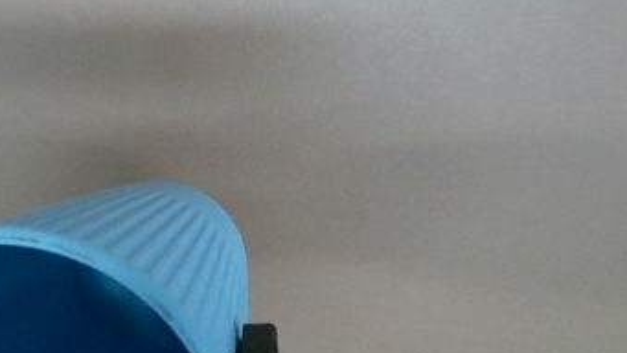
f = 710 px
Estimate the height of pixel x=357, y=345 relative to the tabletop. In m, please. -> 0.00
